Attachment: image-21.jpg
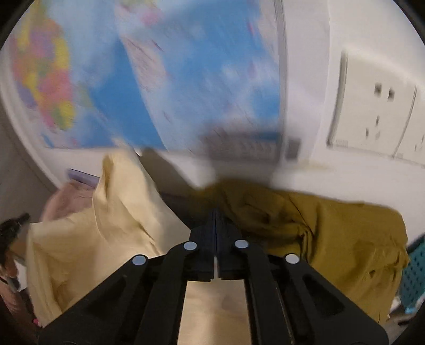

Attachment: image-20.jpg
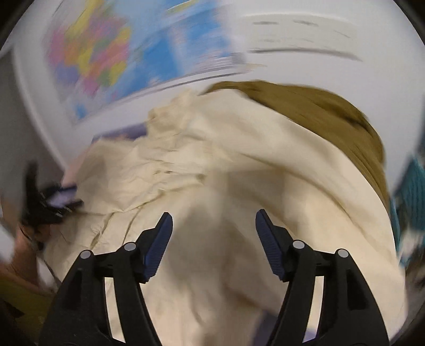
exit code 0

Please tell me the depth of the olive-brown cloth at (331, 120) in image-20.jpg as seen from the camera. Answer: 18.7 centimetres.
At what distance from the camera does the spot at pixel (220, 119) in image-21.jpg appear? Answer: 13.1 centimetres.
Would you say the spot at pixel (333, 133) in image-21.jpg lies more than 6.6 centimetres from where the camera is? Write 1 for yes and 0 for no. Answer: 1
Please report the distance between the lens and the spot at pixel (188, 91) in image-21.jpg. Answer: 11.9 centimetres.
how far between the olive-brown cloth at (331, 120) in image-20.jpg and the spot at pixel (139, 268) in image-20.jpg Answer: 27.0 centimetres.
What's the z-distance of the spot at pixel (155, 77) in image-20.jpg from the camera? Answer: 37.1 centimetres.
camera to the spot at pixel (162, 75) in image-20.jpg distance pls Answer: 36.0 centimetres.
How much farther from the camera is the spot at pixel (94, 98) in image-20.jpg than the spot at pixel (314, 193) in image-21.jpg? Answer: 32.9 centimetres.
